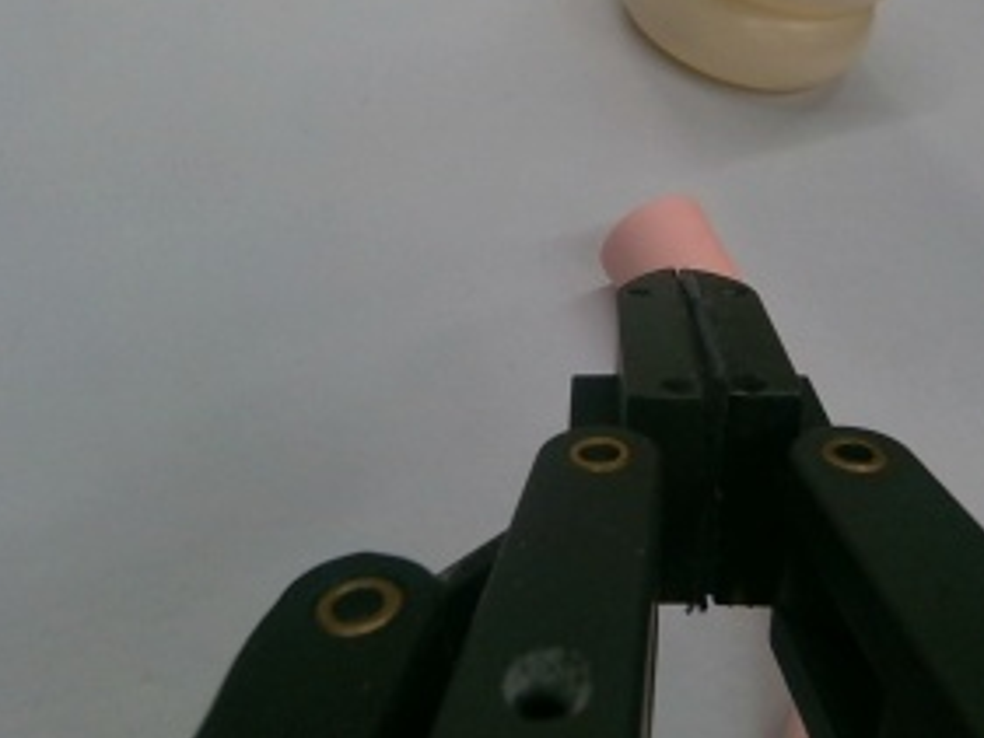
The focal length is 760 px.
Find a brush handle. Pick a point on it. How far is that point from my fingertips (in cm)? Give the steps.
Where the fingertips would meet: at (667, 376), depth ≈ 11.4 cm
Brush handle: at (660, 246), depth ≈ 19.9 cm
Ahead = object depth − fingertip depth = 19.9 − 11.4 = 8.5 cm
Right of the fingertips ≈ 0.5 cm
Down from the fingertips ≈ -2.8 cm
Total distance = √(ahead² + right² + down²) = √(8.5² + 0.5² + (-2.8)²) = 9.0 cm
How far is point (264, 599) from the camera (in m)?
0.148
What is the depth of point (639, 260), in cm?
20.1
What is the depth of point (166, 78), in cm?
22.5
